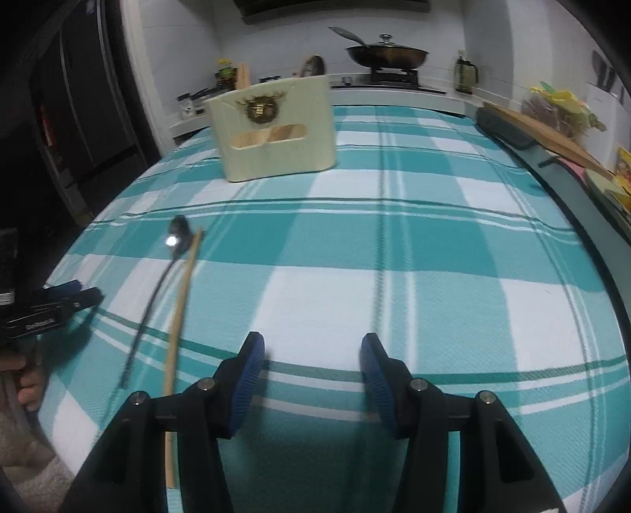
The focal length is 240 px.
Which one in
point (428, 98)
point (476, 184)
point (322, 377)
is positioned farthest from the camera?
point (428, 98)

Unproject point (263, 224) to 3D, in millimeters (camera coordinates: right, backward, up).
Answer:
(-47, -230, 48)

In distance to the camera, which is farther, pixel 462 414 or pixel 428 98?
pixel 428 98

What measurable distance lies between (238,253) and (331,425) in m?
0.157

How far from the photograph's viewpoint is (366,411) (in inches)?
4.31

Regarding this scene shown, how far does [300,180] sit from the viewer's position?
285mm

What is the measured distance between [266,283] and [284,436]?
109mm

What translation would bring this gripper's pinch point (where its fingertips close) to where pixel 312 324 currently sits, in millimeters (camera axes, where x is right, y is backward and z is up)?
(-1, -21, 4)

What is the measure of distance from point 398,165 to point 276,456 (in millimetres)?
330

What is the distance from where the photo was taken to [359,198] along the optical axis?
24.0 cm

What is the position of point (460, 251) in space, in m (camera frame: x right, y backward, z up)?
(0.123, -0.172, 0.018)

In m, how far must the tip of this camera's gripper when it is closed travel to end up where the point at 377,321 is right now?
0.043

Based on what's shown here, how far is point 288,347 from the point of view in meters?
0.142

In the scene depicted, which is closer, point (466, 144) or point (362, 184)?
point (362, 184)

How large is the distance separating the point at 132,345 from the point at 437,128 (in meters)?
0.619

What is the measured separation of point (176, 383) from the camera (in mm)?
130

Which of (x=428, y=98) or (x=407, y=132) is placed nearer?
(x=407, y=132)

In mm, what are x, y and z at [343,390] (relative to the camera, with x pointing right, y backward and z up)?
(17, -119, -63)

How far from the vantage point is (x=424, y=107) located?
52.6 cm

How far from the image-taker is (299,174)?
29.9cm

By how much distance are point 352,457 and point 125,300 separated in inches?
9.22

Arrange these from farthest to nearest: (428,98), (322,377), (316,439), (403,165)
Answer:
(428,98) → (403,165) → (322,377) → (316,439)

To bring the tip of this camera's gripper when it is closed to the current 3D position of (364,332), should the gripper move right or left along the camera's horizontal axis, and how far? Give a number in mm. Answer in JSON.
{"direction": "right", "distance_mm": 31}

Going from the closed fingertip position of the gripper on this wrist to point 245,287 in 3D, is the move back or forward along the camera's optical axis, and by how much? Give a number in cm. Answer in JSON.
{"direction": "forward", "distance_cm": 4.9}

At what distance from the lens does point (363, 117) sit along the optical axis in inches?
19.15

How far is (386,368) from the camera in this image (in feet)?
0.288

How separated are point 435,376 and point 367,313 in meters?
0.059
